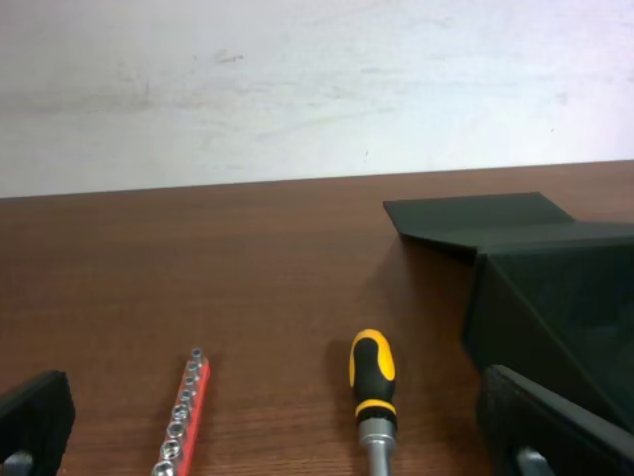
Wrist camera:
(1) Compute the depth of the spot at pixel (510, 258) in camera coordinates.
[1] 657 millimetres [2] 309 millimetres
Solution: 2
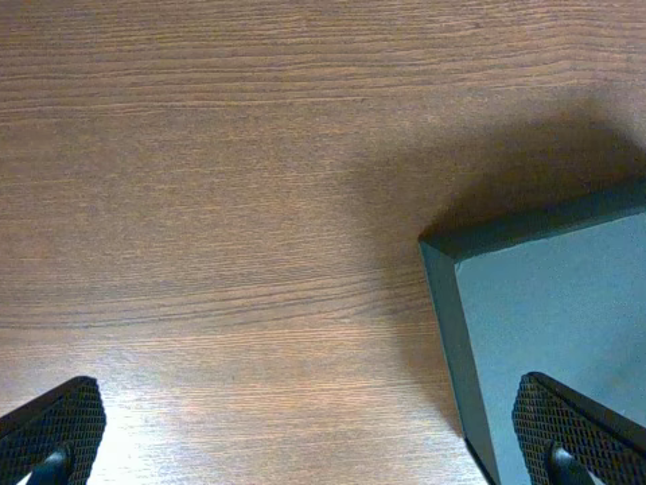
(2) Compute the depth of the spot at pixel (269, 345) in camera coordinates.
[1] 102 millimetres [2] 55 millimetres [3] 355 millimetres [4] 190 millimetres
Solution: 3
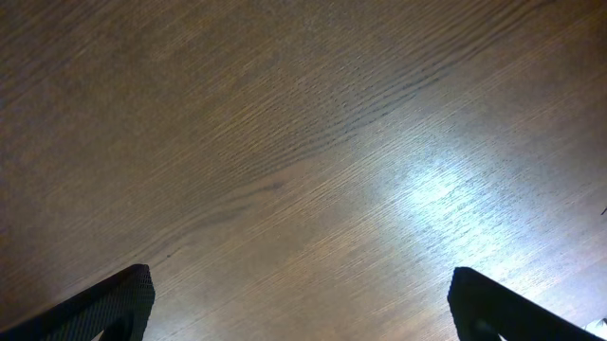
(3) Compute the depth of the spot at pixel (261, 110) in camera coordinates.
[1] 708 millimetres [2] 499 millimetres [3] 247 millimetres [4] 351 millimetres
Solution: 3
